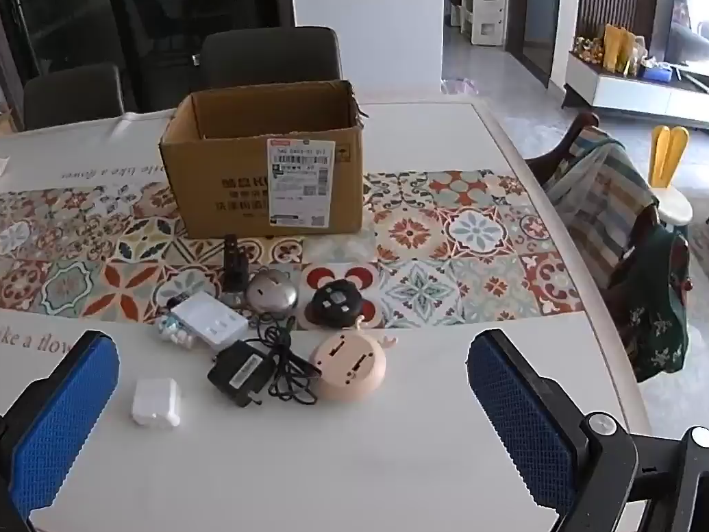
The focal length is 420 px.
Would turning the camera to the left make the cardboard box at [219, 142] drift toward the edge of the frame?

no

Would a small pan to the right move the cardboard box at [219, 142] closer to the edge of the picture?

yes

